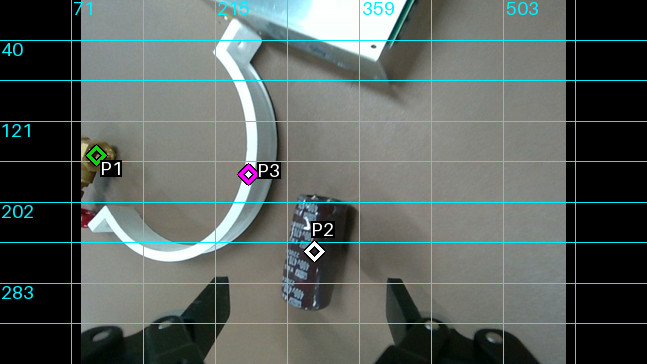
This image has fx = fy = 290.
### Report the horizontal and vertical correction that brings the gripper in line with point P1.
Left 18.2 cm, up 8.0 cm.

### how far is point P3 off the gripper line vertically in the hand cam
Up 6.7 cm.

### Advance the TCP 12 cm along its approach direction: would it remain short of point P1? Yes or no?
No.

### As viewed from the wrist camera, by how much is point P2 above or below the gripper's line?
Up 2.6 cm.

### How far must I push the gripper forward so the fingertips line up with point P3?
2.0 cm.

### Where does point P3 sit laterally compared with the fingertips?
Left 3.6 cm.

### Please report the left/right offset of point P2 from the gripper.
Right 0.4 cm.

